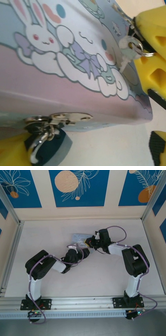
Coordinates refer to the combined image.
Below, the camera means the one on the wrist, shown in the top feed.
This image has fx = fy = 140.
Compared with the jaws, the pastel cartoon tin at pixel column 48, row 82 is off to the left.
In the plane at right angles to the fingers, the tool must move to align with the small pale key at pixel column 125, row 53 by 0.02 m to the right and 0.05 m up.
The tool-frame vertical offset from the gripper line to the pastel cartoon tin at pixel column 48, row 82 comes out to 0.05 m up.
Projected onto the approach axis, the distance from the fingertips to the small pale key at pixel column 125, row 53 comes to 0.01 m.
